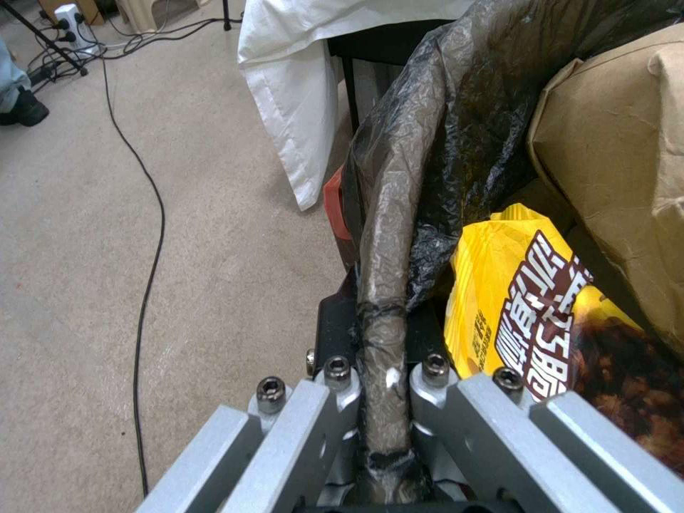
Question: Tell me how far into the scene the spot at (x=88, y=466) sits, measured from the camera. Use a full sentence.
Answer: From the viewpoint of this photo, the spot at (x=88, y=466) is 56.5 centimeters away.

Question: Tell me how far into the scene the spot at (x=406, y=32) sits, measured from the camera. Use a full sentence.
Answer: From the viewpoint of this photo, the spot at (x=406, y=32) is 62.8 centimeters away.

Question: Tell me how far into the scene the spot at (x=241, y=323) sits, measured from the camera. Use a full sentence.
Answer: From the viewpoint of this photo, the spot at (x=241, y=323) is 66.3 centimeters away.

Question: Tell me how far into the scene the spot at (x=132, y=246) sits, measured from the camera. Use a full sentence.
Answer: From the viewpoint of this photo, the spot at (x=132, y=246) is 82.9 centimeters away.

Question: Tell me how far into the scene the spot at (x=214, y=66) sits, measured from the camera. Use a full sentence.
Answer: From the viewpoint of this photo, the spot at (x=214, y=66) is 127.9 centimeters away.

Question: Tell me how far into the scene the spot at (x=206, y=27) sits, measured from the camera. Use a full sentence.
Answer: From the viewpoint of this photo, the spot at (x=206, y=27) is 149.8 centimeters away.

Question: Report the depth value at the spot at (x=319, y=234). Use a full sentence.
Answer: The z-distance from the camera to the spot at (x=319, y=234) is 75.1 centimeters.

